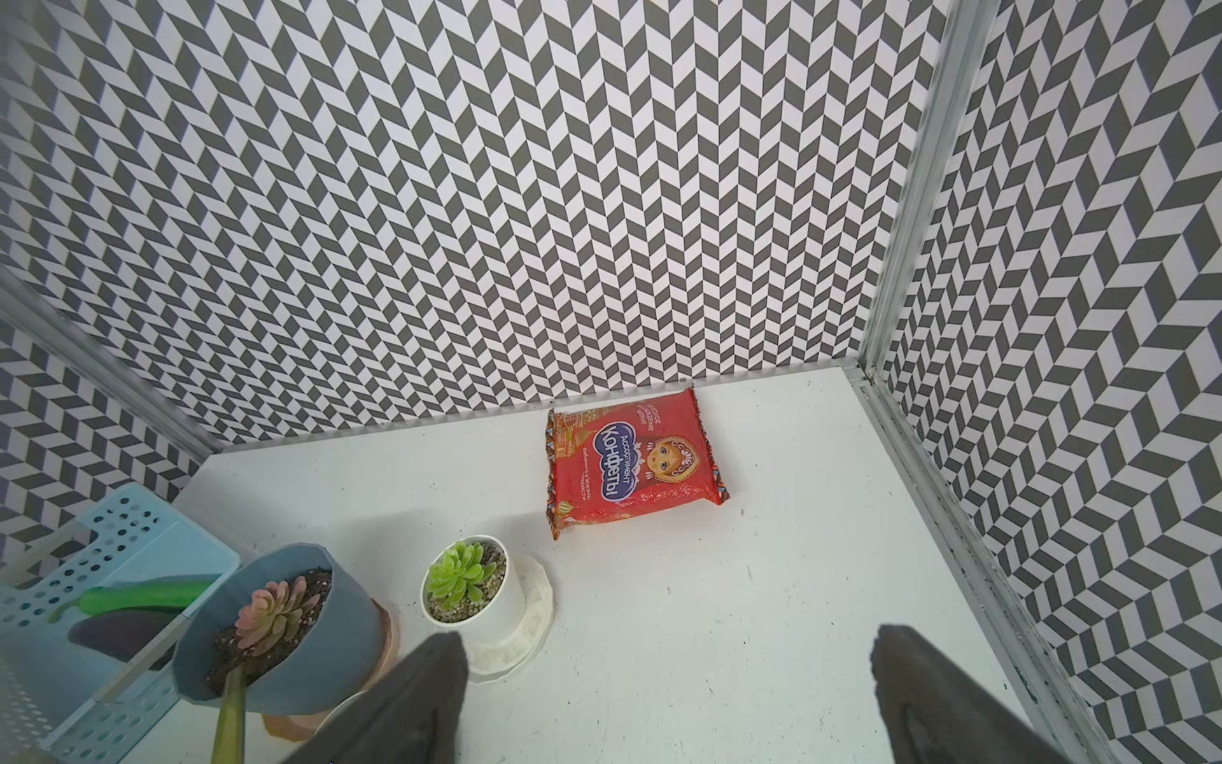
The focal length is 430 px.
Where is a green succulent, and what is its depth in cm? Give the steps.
Location: (456, 571)
Endpoints: (442, 555), (483, 598)
Size in pixels = √((483 − 442)² + (598 − 555)²) = 59 px
Actual size ≈ 6.2 cm
Distance from the camera = focal length × actual size / size in pixels = 430 × 6.2 / 59 = 45.2 cm
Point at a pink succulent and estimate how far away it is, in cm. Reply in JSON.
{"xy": [269, 619], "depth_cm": 41.9}
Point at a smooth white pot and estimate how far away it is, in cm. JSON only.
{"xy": [490, 627], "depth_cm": 43.7}
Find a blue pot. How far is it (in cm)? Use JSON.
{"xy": [324, 670], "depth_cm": 40.8}
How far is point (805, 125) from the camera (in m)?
0.484
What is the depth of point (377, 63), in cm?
42.8
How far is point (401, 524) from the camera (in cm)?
60.3
